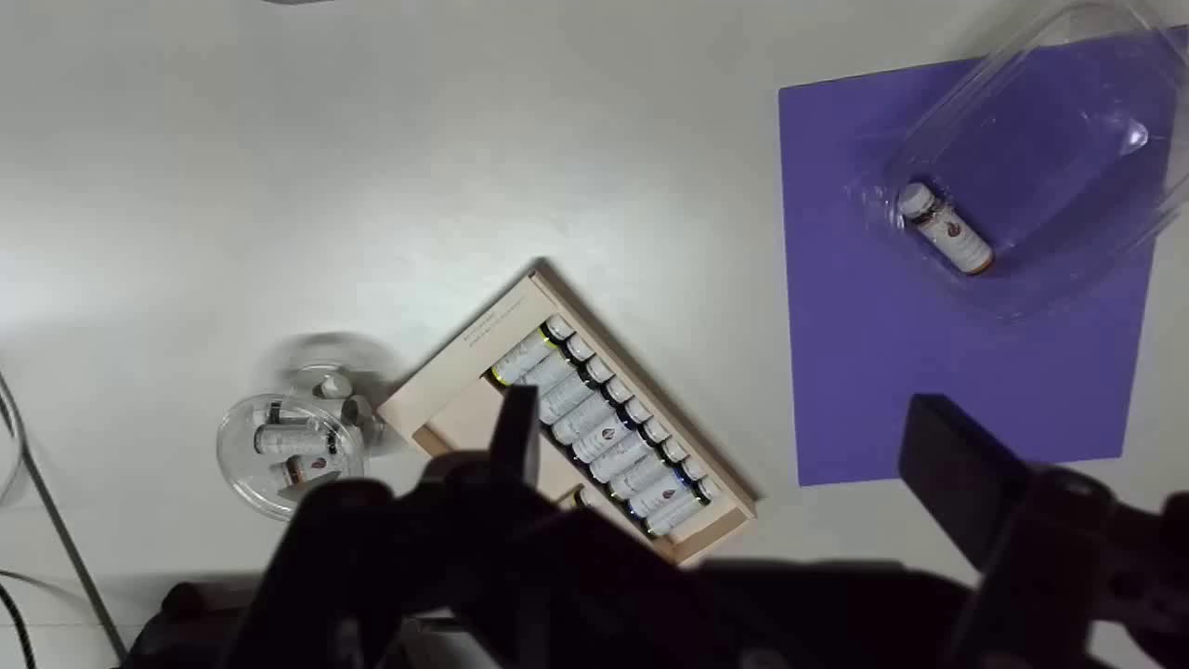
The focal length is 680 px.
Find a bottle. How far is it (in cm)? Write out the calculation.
Pixel: (926, 210)
Edge pixels: (904, 189), (987, 268)
Size in the image = √((987 - 904)² + (268 - 189)²) = 115 px
Actual size ≈ 8.6 cm
Distance from the camera = focal length · actual size / size in the image = 680 · 8.6 / 115 = 50.9 cm
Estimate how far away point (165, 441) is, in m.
0.618
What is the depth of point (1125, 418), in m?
0.550
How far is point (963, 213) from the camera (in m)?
0.495
